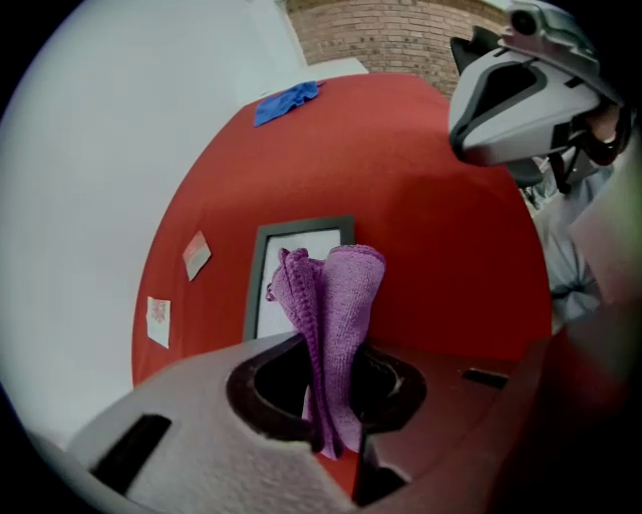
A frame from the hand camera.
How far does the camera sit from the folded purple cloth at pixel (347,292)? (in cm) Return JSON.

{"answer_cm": 8.5}

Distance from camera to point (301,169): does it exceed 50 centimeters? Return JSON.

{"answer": false}

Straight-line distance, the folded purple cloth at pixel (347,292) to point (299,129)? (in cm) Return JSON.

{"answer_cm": 35.5}

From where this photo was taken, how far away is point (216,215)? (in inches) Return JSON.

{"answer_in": 9.1}

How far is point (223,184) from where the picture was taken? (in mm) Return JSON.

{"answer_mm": 263}

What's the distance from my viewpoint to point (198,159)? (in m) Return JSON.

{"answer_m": 0.391}

